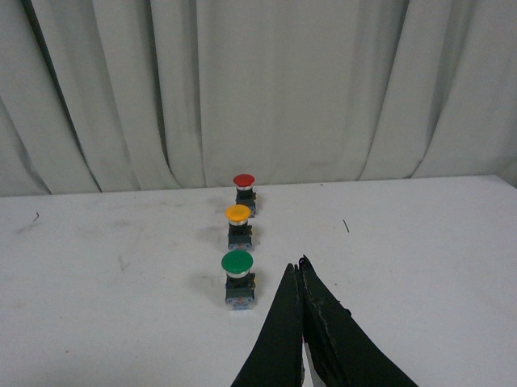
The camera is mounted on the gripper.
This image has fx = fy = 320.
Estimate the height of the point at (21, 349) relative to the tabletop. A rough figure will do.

0 mm

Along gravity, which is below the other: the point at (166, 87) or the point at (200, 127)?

The point at (200, 127)

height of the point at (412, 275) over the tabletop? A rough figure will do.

0 mm

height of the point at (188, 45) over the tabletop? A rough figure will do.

286 mm

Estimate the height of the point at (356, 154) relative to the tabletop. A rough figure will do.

71 mm

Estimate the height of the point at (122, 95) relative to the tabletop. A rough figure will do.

211 mm

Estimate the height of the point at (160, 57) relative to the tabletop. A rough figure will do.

270 mm

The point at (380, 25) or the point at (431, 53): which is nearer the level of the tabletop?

The point at (431, 53)

